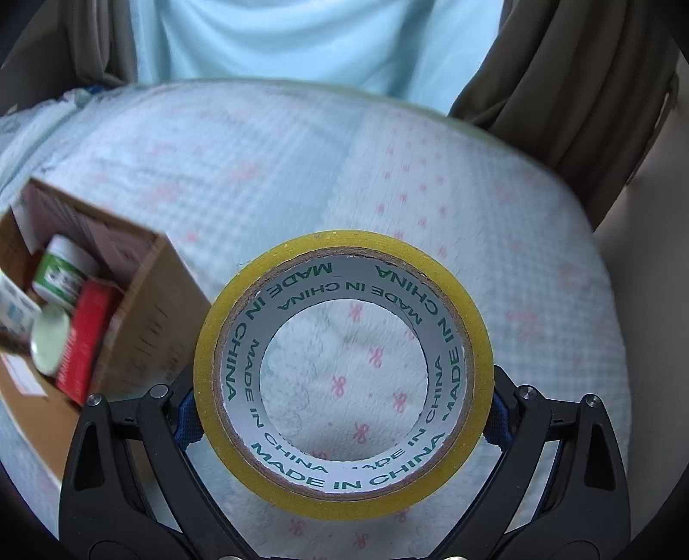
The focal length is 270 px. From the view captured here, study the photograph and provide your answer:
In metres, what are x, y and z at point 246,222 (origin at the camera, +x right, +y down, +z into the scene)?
(-0.097, -0.041, 0.248)

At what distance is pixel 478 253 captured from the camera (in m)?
0.266

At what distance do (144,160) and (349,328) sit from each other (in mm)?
374

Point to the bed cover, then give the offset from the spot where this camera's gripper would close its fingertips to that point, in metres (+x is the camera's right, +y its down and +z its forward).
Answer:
(267, 181), offset (-0.088, -0.130, 0.155)

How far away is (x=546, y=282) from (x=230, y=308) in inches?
13.21

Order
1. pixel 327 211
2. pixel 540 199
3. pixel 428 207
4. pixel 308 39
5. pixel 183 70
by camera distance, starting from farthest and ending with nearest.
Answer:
pixel 183 70, pixel 308 39, pixel 540 199, pixel 428 207, pixel 327 211

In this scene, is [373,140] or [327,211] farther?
[373,140]

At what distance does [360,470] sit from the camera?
7.0 centimetres

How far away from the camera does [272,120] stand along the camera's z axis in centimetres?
36.3

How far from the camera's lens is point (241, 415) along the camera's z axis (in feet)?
0.241

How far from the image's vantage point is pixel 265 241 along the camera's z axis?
9.42 inches

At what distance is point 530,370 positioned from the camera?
0.196 meters

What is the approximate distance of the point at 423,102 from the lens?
657 millimetres

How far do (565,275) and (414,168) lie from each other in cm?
26.0

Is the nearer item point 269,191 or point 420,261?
point 420,261

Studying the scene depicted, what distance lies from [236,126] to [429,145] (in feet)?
0.995

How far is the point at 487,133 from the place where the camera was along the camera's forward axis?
48.1cm

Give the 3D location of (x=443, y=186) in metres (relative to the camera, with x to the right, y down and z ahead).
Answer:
(0.129, -0.102, 0.321)
